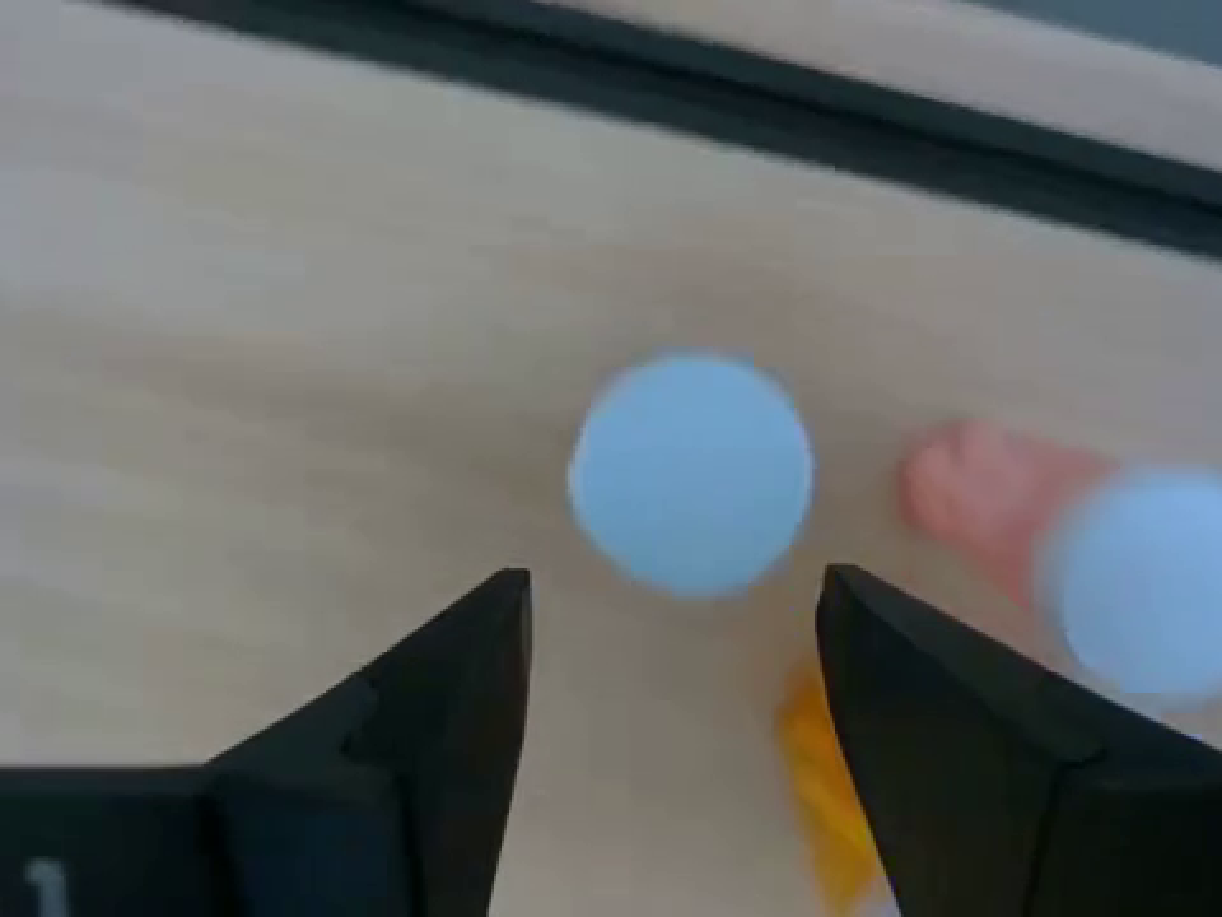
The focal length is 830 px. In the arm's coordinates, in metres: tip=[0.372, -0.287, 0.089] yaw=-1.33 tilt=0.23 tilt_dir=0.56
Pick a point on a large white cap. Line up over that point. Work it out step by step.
Large white cap: pixel (1164, 574)
Where the gripper would land: (658, 512)
Offset right in the picture ≈ 0.056 m
Offset up in the picture ≈ 0.007 m (as if seen from straight overhead; perspective puts the point's pixel below the landing spot)
Picture right, in the arm's axes = (cos(yaw), sin(yaw)) = (cos(-1.33), sin(-1.33)) = (0.238, -0.971)
Picture up, in the arm's axes = (-sin(yaw), cos(yaw)) = (0.971, 0.238)
Move = offset right × picture right + offset up × picture up = 0.056 × (0.238, -0.971) + 0.007 × (0.971, 0.238) = (0.020, -0.053) m
Target = tip + move = (0.372, -0.287) + (0.020, -0.053) = (0.392, -0.340) m
Distance to move = √(0.020² + (-0.053)²) = 0.057 m
Lined up before the move (within 0.02 m)? 0.057 ≥ 0.02, so no
